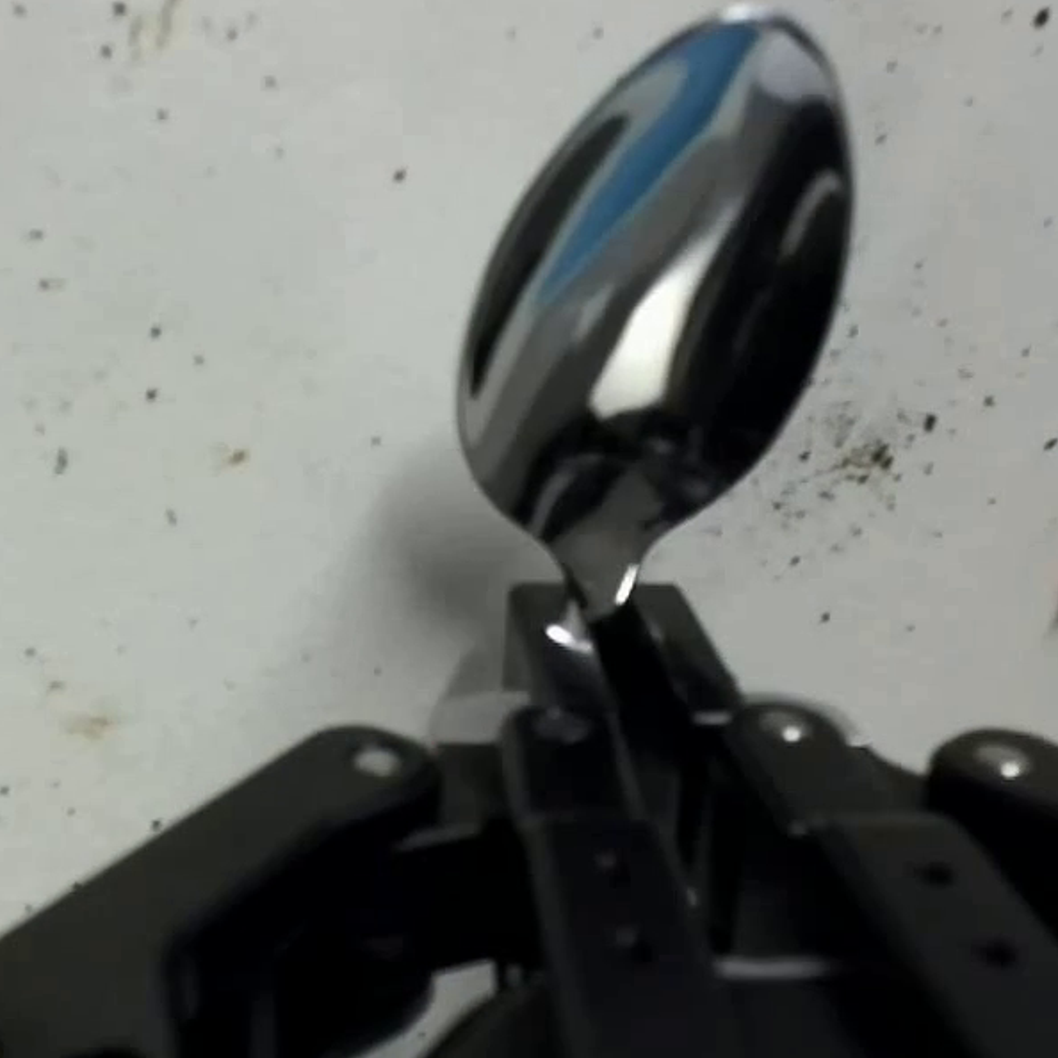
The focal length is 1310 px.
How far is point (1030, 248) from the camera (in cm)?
19.8
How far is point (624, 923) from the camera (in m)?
0.091
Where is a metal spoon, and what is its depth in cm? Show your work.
Location: (667, 269)
Edges: (524, 197), (795, 400)
Size in pixels = sqrt((795 - 524)^2 + (400 - 197)^2) = 339 px
Real size: about 3.9 cm
Depth = focal length * real size / size in pixels = 1310 * 3.9 / 339 = 15.1 cm
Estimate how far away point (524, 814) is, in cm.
10.7
